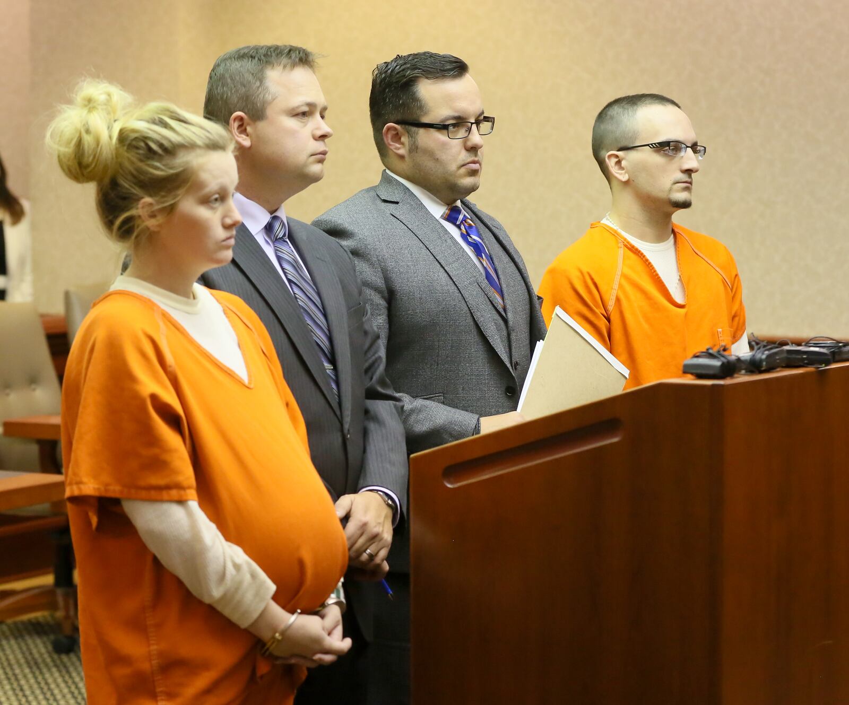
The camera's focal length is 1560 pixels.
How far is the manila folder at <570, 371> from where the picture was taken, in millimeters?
2473 mm
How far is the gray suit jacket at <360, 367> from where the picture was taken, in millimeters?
2593 mm
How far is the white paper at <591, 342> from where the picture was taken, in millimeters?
2440 mm
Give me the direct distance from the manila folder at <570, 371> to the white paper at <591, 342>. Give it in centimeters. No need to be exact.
6 cm
